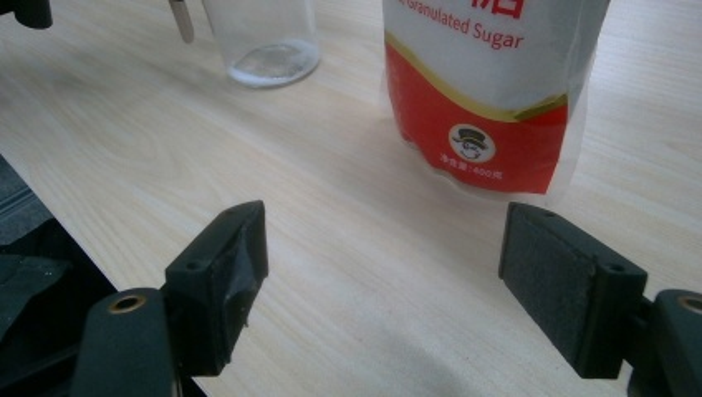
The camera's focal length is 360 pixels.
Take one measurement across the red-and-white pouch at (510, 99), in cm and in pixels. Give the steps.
Physical size: about 9.1 cm
Opposite edges: (391, 99), (576, 99)
Size in the image = 576 - 391 = 185 px
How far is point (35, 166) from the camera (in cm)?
25.0
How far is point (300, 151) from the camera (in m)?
0.233
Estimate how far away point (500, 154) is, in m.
0.166
